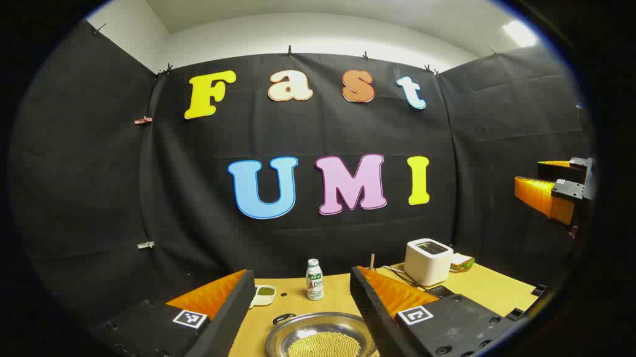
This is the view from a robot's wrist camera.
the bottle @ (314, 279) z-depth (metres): 0.62
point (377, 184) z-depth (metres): 0.98
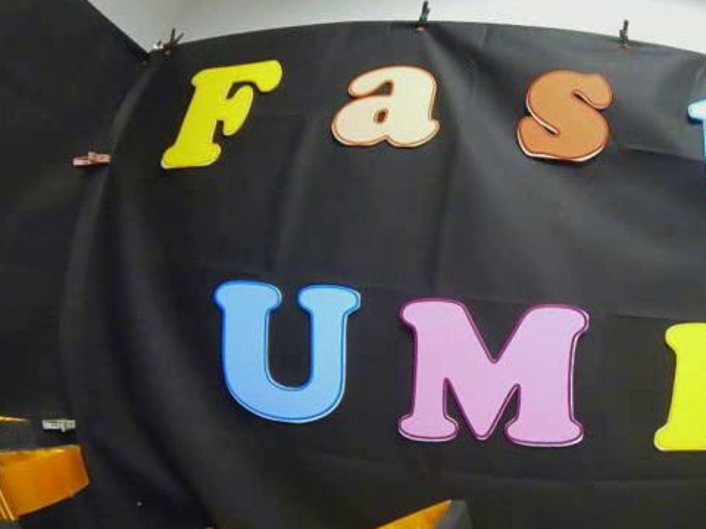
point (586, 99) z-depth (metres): 0.97
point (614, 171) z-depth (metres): 0.90
